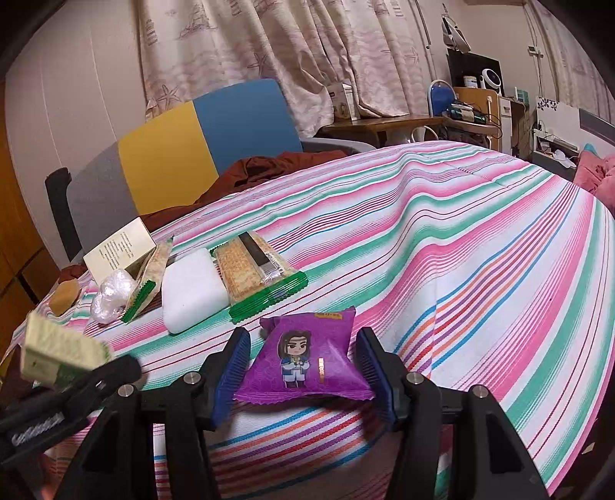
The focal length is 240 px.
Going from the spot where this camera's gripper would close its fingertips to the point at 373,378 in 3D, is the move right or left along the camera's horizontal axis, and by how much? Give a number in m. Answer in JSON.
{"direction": "right", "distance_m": 0.027}

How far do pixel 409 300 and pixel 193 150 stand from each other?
37.42 inches

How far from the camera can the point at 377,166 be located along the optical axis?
37.1 cm

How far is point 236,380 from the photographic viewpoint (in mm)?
90

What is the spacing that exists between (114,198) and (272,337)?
1.048 m

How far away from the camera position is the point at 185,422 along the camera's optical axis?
52 mm

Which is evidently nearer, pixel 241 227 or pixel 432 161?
pixel 241 227

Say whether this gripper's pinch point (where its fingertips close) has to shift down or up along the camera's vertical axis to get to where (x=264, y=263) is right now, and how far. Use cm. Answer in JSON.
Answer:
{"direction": "up", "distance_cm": 4.0}

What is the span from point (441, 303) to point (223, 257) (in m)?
0.179

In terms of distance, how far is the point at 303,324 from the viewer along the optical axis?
0.355ft

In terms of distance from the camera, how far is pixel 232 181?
541mm

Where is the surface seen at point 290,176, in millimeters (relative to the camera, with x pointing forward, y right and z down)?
(424, -21, -174)

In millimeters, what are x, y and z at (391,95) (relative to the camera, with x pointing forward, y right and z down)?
(1009, 508, -987)

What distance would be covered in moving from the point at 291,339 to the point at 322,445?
0.052m

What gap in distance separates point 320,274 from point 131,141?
1.033 meters

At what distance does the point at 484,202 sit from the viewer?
0.208 m

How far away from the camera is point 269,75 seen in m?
0.841

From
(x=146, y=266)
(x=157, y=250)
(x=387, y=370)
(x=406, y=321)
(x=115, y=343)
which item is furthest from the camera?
(x=157, y=250)

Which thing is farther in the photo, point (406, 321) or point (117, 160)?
point (117, 160)

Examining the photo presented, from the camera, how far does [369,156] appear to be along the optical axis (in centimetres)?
43.4

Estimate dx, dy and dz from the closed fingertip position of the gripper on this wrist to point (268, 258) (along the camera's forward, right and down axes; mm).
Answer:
(53, -27, -44)

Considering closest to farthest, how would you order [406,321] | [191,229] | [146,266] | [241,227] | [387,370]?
[387,370] < [406,321] < [146,266] < [241,227] < [191,229]

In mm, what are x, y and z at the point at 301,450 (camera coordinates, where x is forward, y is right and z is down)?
(82, 0, 81)

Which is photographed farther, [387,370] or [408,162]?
[408,162]

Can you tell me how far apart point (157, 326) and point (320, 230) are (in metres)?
0.180

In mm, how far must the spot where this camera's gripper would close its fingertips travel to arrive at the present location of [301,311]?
28

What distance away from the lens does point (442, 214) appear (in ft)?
0.652
